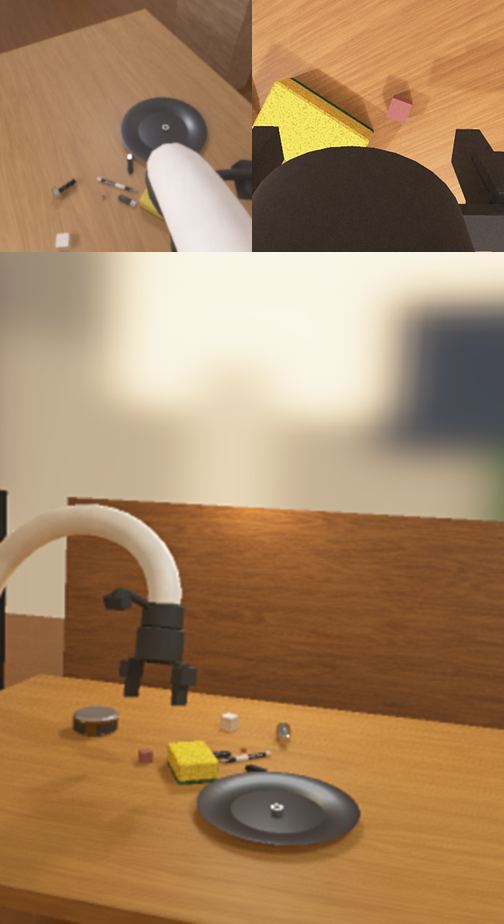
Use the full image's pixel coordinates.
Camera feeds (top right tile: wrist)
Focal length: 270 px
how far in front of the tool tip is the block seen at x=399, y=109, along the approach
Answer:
86 mm
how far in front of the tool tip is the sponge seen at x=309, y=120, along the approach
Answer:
78 mm
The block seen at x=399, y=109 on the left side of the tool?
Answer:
No
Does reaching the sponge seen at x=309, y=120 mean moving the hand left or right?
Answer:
Left
